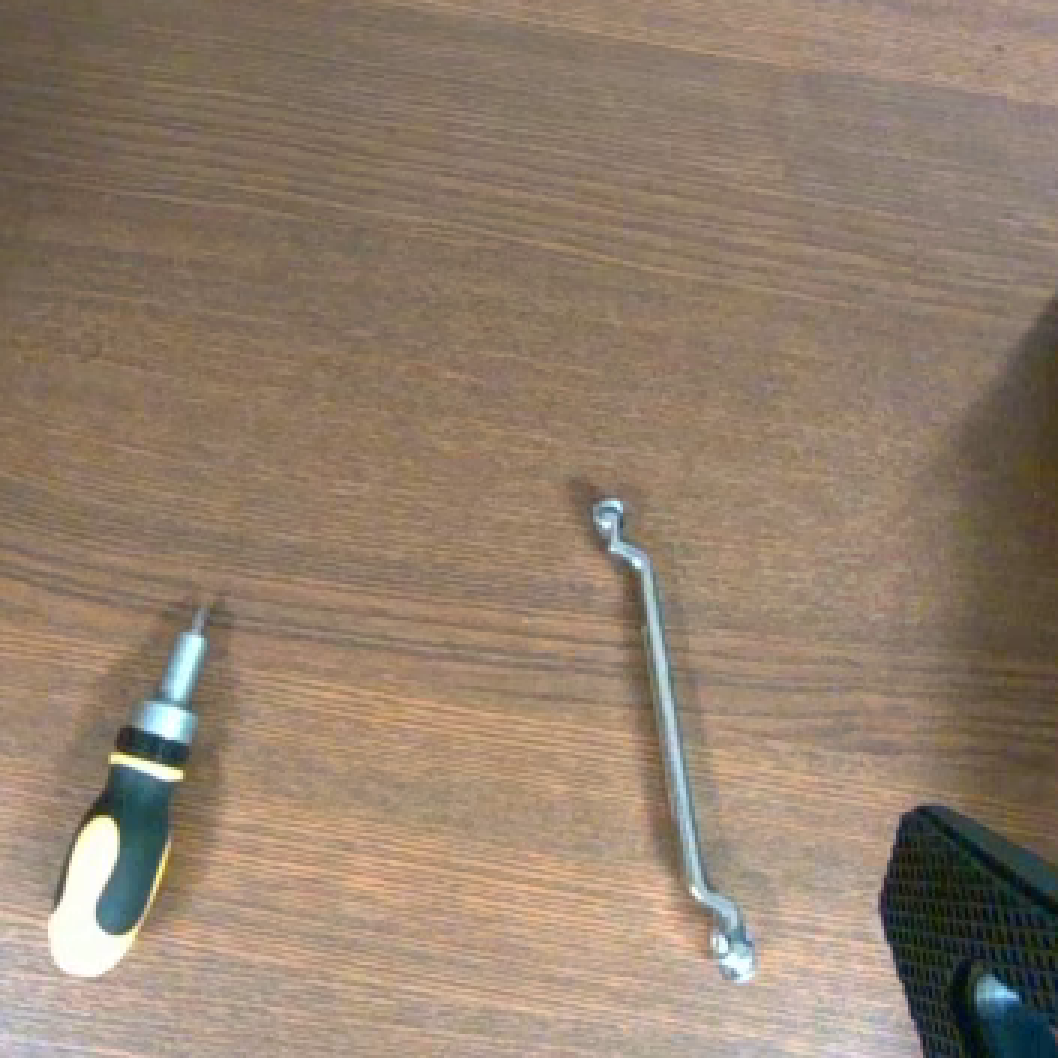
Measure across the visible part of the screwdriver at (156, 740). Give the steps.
Physical size ≈ 12.0 cm
Edge pixels: (79, 974), (201, 607)
Size in the image = √((201 − 79)² + (974 − 607)²) = 387 px
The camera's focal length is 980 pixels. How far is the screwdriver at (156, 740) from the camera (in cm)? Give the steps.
Distance = focal length × physical size ÷ size in the image = 980 × 12.0 ÷ 387 = 30.4 cm
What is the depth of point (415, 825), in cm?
33.1
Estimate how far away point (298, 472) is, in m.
0.359
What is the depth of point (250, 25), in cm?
40.4
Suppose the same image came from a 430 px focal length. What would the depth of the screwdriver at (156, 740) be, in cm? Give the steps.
Distance = focal length × physical size ÷ size in the image = 430 × 12.0 ÷ 387 = 13.3 cm
